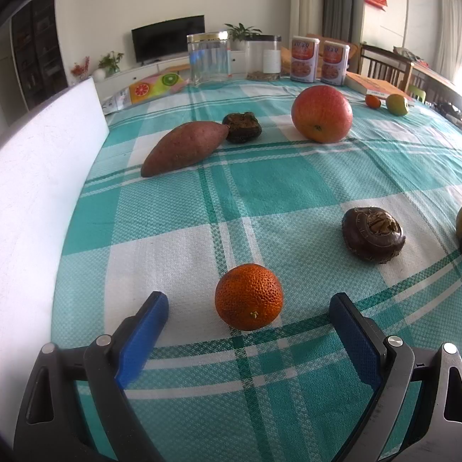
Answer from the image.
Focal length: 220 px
Would the tangerine at (248, 295) fit inside a box that only just holds the red apple?
yes
If a text caption were centered exactly between the red apple and the sweet potato, on which side of the caption would the sweet potato be: right or left?
left
If a report wrongly lists one of the tangerine at (248, 295) or the red apple as the smaller, which one does it list?
the red apple
If a sheet slid horizontally across the camera's lens and covered the red apple before the tangerine at (248, 295), which side did it come in from, right or left?
right
Is `depth(the red apple) - depth(the tangerine at (248, 295))` positive or negative?
positive
